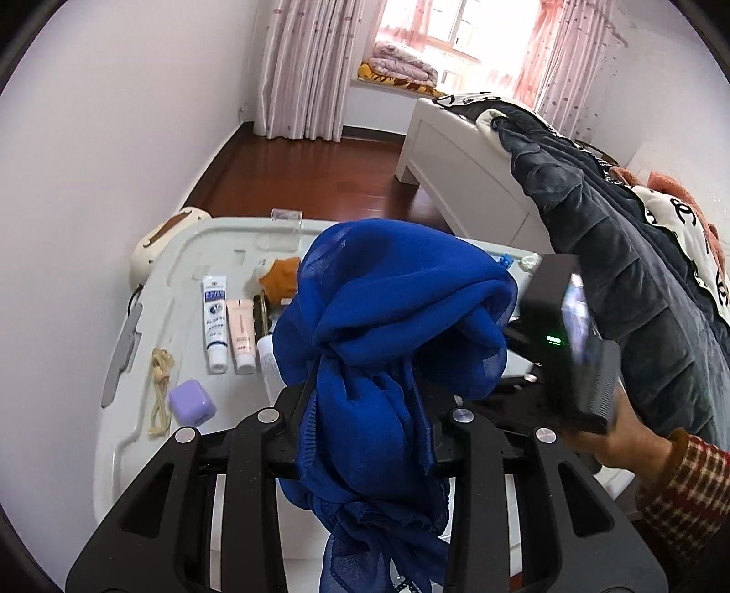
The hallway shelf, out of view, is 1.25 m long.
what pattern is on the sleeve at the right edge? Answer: checked, dark red and cream
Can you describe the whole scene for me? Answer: A gripper is holding a bunched piece of sheer blue fabric over a white table with tubes, a purple item and a beige cord on it. A hand in a checked sleeve holds a black device on the right. Behind the table are a bed with dark bedding, a reddish-brown floor and a bright window with curtains.
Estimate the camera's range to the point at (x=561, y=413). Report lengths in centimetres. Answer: 13.3 centimeters from the camera.
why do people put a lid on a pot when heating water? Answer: A lid traps heat and steam, so the water boils sooner.
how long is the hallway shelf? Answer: The hallway shelf is 1.25 m long.
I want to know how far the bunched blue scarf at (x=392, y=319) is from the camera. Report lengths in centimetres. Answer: 8.8 centimeters.
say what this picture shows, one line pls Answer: Blue fabric held in a black gripper above a cluttered white table in a bedroom.
